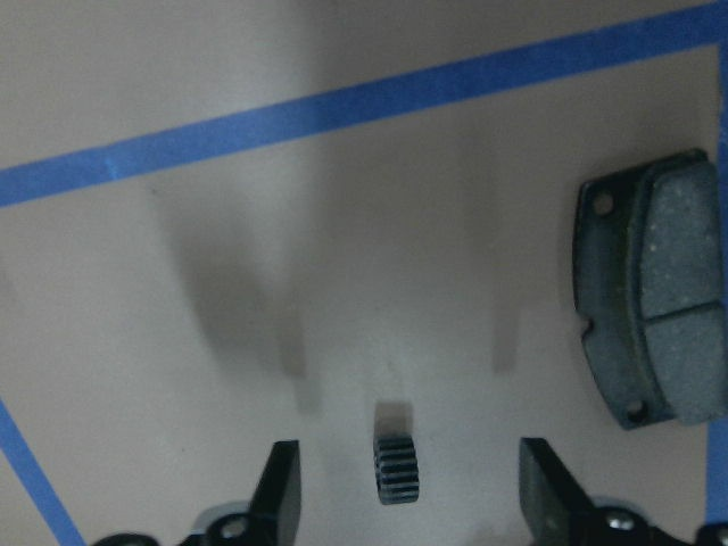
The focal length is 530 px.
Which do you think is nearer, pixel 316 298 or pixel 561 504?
pixel 561 504

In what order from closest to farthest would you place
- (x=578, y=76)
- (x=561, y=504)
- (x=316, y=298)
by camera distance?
(x=561, y=504)
(x=578, y=76)
(x=316, y=298)

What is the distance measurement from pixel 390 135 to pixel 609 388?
0.357 feet

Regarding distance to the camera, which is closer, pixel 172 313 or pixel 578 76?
pixel 578 76

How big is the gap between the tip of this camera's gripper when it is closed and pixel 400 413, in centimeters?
2.3

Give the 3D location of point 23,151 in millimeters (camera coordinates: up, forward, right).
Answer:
(34, 145, -95)

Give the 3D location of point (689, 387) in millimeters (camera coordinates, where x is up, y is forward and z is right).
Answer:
(-36, 167, 103)

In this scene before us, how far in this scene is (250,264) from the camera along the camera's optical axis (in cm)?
15.9

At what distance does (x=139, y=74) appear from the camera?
138mm

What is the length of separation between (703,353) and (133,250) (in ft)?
0.577

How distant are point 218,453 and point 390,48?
0.143m

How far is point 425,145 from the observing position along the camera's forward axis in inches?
5.77

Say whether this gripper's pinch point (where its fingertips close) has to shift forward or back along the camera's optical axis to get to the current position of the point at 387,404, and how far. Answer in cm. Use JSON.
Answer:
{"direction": "forward", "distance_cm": 1.9}

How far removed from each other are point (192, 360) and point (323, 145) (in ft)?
0.268

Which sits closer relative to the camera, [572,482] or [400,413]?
[572,482]

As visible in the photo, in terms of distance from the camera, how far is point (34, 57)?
0.447 ft

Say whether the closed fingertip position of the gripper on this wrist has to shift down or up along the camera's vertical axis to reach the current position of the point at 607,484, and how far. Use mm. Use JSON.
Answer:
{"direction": "down", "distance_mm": 20}

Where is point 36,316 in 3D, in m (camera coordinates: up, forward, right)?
(-0.013, 0.164, -0.103)

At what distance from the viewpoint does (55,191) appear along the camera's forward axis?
150 millimetres

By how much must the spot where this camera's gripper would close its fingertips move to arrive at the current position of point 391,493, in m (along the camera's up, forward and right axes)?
(-0.017, 0.020, -0.004)

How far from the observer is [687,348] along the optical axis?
0.530 feet

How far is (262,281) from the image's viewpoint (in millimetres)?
161

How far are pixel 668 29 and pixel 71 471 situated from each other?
233 millimetres

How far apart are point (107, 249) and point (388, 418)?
0.343 ft

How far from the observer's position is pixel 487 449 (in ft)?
0.614

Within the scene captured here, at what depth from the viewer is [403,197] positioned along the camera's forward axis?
152 millimetres

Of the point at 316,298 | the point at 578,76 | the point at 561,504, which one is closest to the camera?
the point at 561,504
